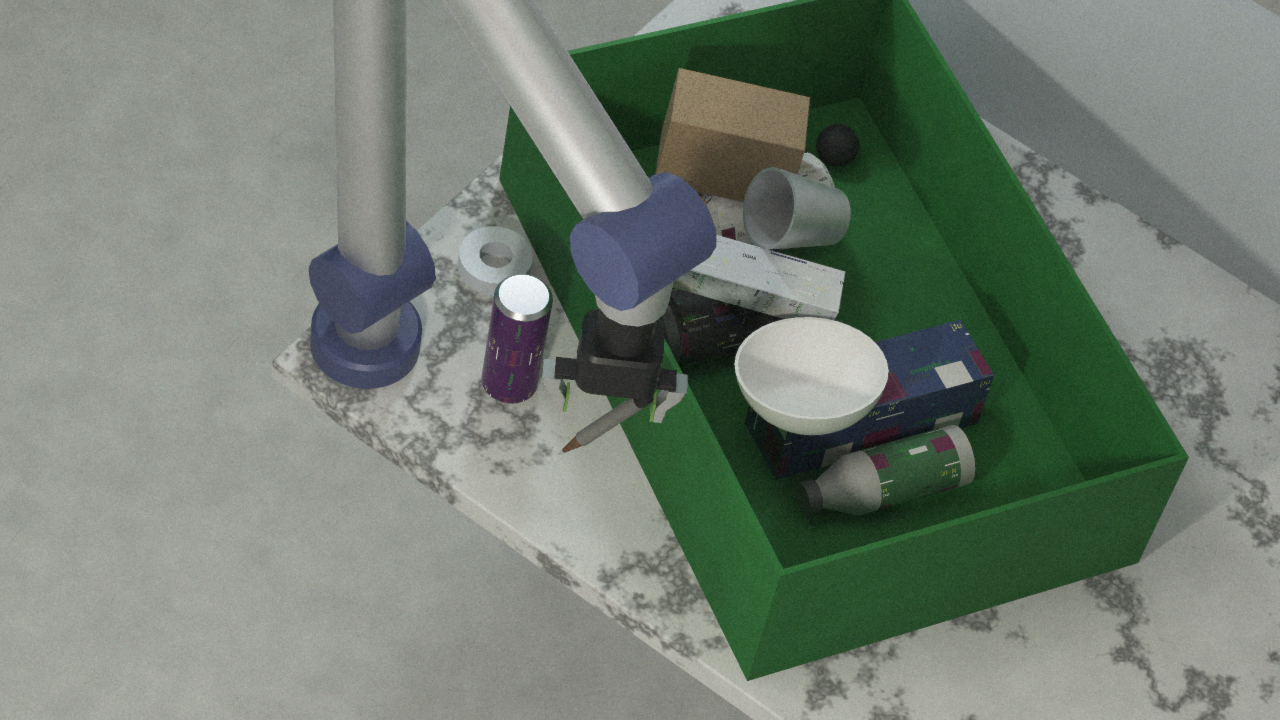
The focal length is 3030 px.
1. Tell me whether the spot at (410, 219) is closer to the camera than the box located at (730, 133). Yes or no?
no
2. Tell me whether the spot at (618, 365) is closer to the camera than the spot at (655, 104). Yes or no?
yes
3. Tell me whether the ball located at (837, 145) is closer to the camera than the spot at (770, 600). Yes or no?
no
